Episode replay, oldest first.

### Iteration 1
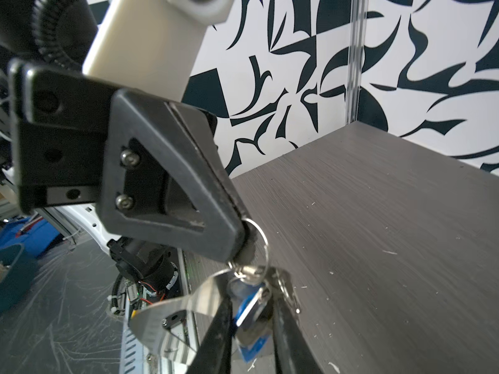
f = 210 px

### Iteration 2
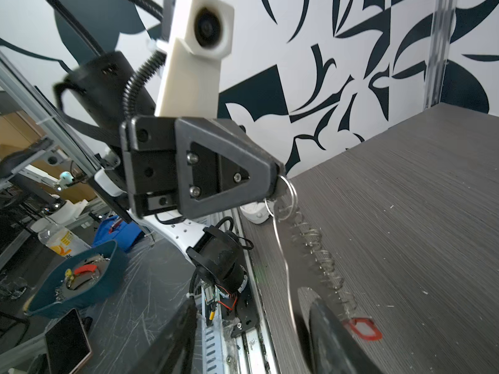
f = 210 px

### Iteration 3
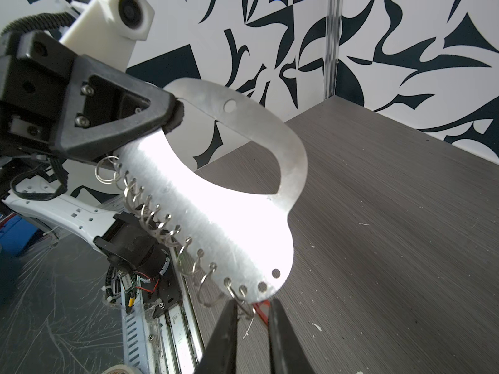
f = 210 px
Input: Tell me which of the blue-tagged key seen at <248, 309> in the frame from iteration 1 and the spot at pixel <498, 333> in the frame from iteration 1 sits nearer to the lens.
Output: blue-tagged key seen at <248, 309> in the frame from iteration 1
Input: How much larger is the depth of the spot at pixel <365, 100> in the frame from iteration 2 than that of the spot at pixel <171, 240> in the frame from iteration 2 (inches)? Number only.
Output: 10.0
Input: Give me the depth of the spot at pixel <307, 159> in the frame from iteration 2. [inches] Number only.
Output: 28.7
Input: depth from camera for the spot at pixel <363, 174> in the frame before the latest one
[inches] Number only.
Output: 21.9
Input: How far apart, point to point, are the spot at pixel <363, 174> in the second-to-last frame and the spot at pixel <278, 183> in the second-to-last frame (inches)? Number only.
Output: 21.0
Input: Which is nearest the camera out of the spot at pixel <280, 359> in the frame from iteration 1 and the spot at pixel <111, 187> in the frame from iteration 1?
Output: spot at pixel <280, 359> in the frame from iteration 1
